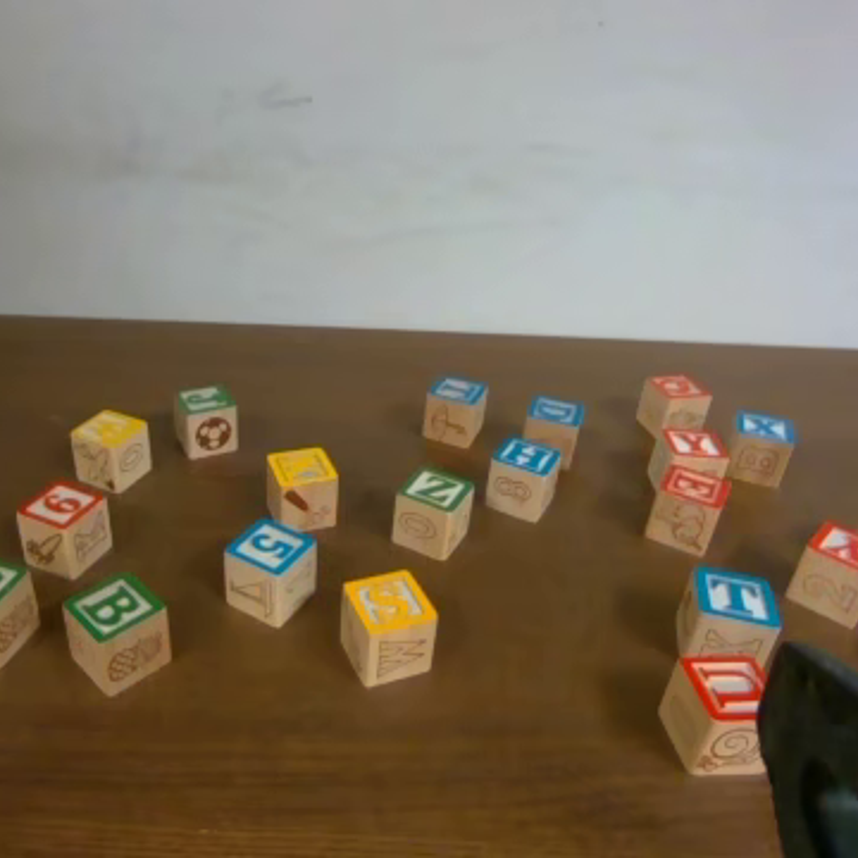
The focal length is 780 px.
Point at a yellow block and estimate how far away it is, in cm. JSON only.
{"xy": [387, 597], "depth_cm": 31.2}
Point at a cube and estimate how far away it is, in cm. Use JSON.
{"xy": [117, 616], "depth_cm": 29.8}
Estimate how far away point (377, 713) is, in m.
0.300
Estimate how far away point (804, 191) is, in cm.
56.2
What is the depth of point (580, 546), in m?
0.393
